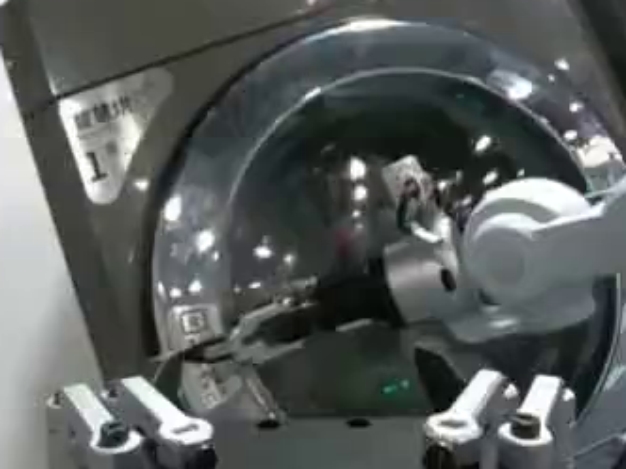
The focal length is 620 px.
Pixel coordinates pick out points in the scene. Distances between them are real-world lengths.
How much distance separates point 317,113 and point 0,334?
41.24 inches

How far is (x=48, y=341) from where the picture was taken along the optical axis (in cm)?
137.7

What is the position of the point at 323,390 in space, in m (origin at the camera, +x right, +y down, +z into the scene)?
(0.010, 0.171, 0.688)

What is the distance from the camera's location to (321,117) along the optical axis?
687 mm

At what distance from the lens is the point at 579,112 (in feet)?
2.39

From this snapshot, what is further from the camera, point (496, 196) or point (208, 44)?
point (208, 44)

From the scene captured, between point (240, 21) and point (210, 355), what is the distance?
38.2cm

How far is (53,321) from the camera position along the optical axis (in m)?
1.39

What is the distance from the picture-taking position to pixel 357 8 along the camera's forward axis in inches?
28.30

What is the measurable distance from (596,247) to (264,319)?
0.25m

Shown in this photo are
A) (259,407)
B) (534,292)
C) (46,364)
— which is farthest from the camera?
(46,364)

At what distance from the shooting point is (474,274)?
0.46m

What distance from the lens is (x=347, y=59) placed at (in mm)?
680

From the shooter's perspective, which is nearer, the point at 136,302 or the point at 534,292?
the point at 534,292

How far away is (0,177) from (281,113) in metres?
1.04

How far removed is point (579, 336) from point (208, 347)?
41.4 centimetres

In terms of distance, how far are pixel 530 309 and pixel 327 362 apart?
0.944 feet

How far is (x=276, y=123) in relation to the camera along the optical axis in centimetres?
65.4

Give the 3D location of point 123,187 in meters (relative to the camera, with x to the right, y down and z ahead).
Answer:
(-0.200, -0.050, 0.643)

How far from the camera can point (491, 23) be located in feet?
2.49

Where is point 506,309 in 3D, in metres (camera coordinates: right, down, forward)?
(0.142, 0.055, 0.470)

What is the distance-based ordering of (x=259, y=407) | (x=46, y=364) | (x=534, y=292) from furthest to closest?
1. (x=46, y=364)
2. (x=259, y=407)
3. (x=534, y=292)

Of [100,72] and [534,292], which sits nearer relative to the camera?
[534,292]
